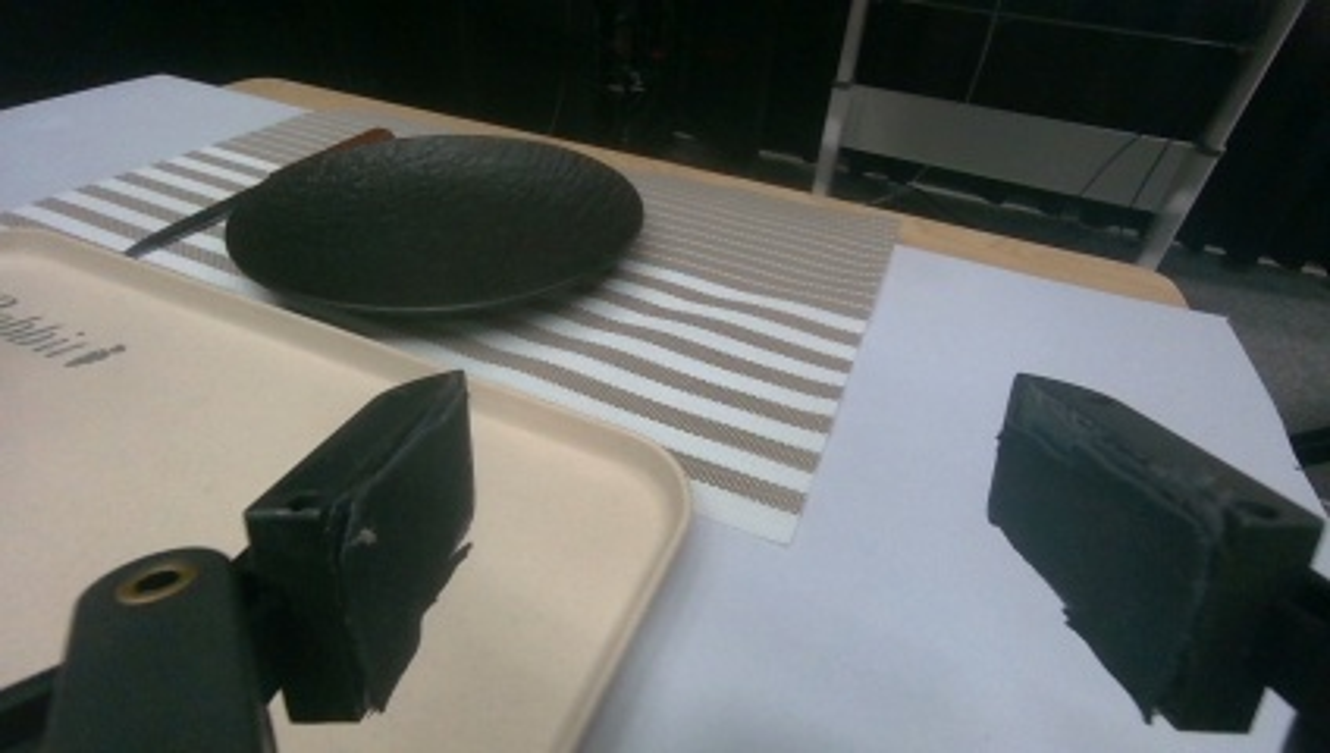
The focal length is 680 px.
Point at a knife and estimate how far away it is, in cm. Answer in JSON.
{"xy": [205, 218], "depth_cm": 37.6}
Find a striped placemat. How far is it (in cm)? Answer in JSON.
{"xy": [701, 352], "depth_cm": 30.8}
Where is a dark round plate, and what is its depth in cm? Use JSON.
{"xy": [437, 224], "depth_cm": 37.3}
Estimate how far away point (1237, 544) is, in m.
0.061
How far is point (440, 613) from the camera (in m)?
0.197
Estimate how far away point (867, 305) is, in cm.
34.8
